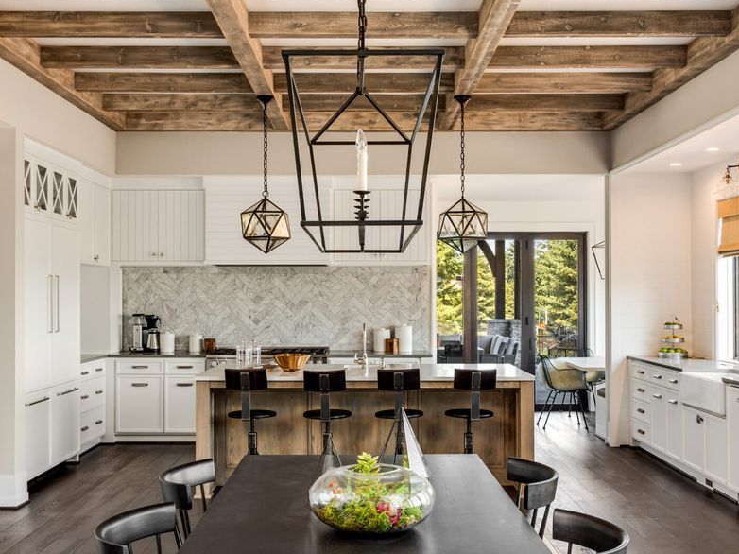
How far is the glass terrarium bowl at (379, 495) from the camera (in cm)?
200.4
